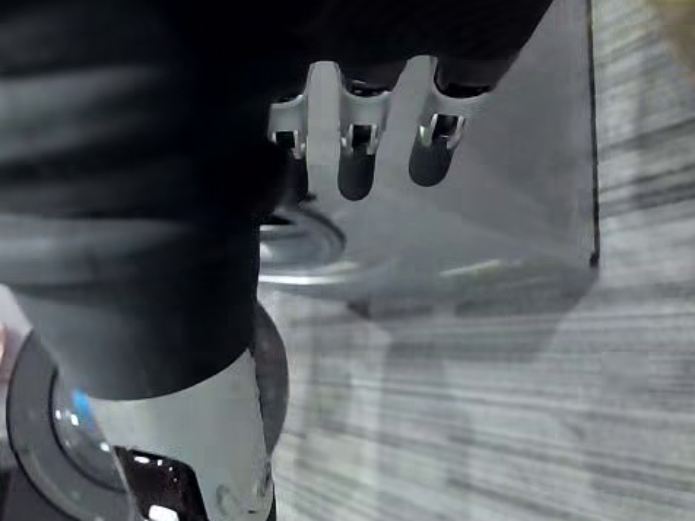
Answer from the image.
**Question:** Which is the far one, point 660,228 or point 384,412?
**Answer:** Point 384,412 is the farther one.

**Question:** Range to point 596,432? (Unit: metres)
**Answer:** Around 0.623 meters.

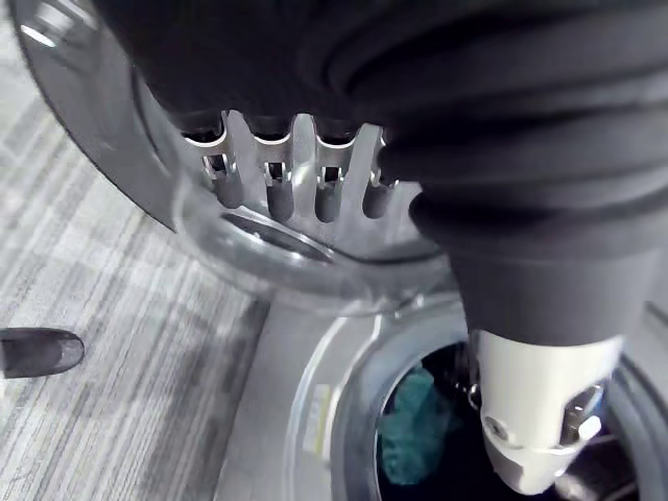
**Question:** Which is the far one, point 284,171 or point 13,109?
**Answer:** Point 13,109 is the farther one.

**Question:** Range to point 644,418? (Unit: metres)
**Answer:** Around 0.259 meters.

